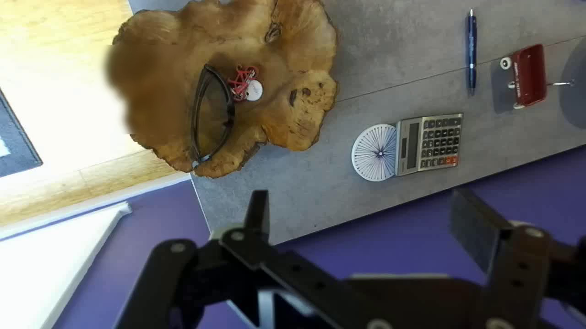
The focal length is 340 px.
camera distance the surface at x=16, y=51 minus the surface at x=561, y=253 (cm): 96.3
deeper object, the surface at x=498, y=228 vs the surface at x=473, y=174: surface at x=473, y=174
closest between the surface at x=493, y=137 and the surface at x=496, y=283: surface at x=496, y=283
distance from the surface at x=496, y=283 to the surface at x=494, y=177 (cm): 68.8
the surface at x=494, y=177 z-depth (cm): 67.7
